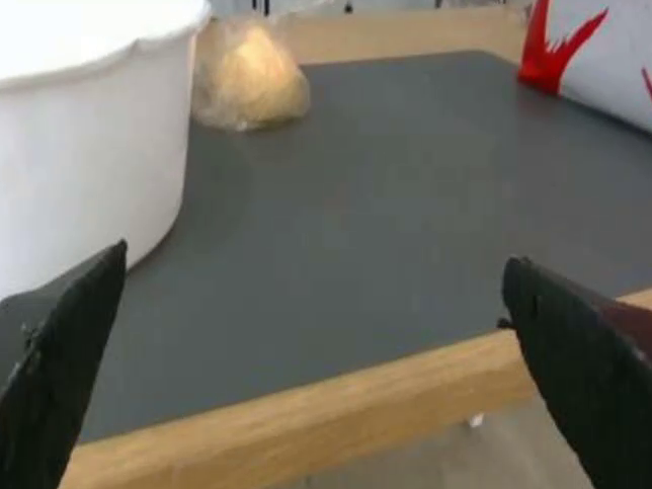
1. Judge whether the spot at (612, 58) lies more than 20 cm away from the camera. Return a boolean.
true
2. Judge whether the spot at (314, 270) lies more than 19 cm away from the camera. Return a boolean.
true
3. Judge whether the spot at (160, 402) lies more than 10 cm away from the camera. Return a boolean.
true
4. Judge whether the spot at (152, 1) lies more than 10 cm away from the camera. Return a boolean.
true
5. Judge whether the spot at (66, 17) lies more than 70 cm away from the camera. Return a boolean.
false
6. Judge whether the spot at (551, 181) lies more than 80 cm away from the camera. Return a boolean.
false
